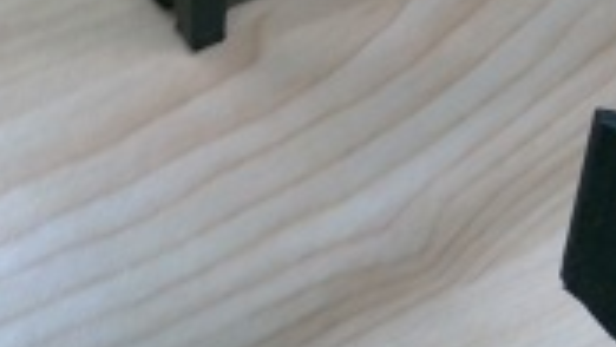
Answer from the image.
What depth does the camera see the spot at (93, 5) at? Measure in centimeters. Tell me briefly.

About 19.6 centimetres from the camera.

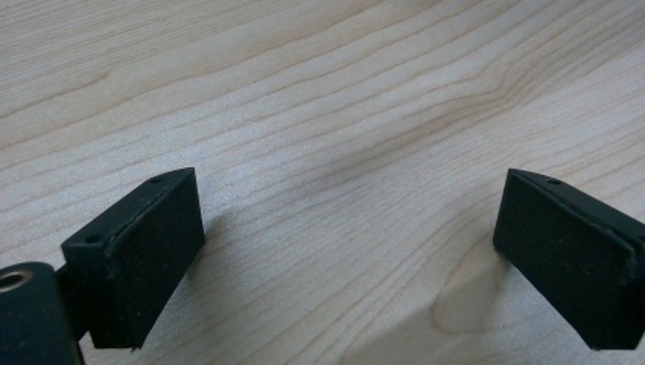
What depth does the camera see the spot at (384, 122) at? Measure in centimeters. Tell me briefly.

About 11.5 centimetres from the camera.

